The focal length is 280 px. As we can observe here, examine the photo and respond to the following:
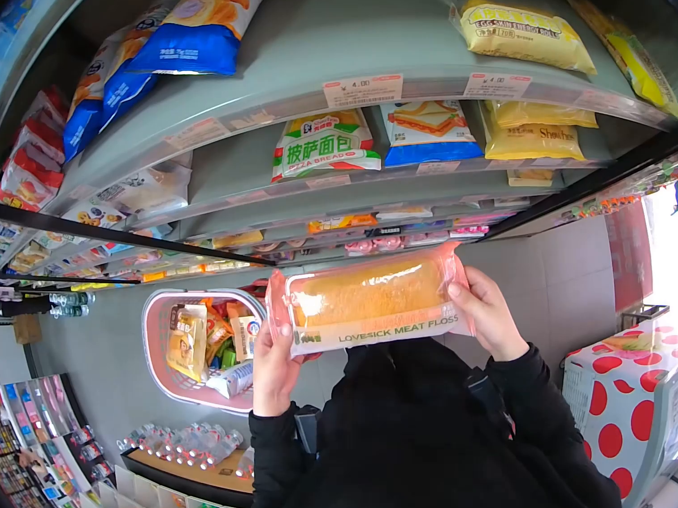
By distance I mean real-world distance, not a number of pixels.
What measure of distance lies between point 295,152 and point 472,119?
10.12 inches

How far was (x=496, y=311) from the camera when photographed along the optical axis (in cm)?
26.4

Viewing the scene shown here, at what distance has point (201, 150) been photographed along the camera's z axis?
1.251 feet

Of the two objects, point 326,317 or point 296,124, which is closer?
point 326,317

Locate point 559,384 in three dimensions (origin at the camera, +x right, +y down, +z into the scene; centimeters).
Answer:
(124.3, 74.7, 105.3)

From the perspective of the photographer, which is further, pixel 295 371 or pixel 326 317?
pixel 295 371

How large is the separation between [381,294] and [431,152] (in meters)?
0.184

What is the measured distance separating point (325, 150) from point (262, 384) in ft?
0.997

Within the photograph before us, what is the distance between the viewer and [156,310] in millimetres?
668

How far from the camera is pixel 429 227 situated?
2.936 feet

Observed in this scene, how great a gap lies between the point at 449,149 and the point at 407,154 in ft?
0.179

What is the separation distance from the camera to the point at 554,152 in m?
0.281

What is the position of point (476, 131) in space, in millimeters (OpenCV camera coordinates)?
(194, -174, 328)

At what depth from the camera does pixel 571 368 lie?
3.048 ft

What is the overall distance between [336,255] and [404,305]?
0.856 meters

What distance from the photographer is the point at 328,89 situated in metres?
0.165

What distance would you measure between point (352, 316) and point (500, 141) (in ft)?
0.937

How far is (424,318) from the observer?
0.280 meters

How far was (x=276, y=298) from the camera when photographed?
0.336 m

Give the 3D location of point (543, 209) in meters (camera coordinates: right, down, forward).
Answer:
(0.587, -0.129, 0.623)
